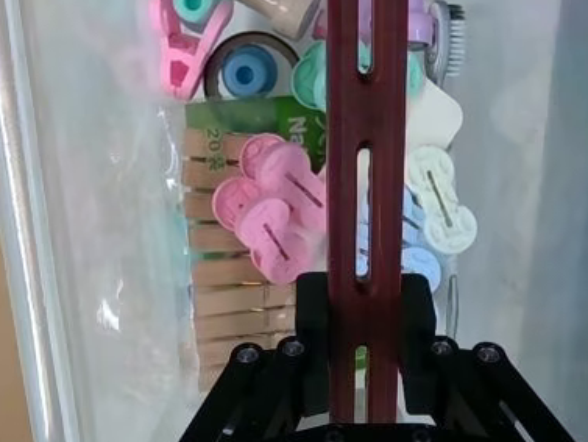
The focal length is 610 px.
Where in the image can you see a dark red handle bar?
[368,89]

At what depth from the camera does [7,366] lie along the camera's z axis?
0.449 meters

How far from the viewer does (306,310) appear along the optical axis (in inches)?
6.33

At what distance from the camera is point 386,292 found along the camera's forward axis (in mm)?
160

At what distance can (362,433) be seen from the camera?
0.398ft

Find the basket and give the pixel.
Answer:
[60,247]

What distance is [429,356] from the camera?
5.96 inches

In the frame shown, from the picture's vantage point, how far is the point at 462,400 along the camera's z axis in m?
0.140

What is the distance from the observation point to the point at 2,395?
45.5cm

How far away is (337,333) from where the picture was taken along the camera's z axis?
162 millimetres
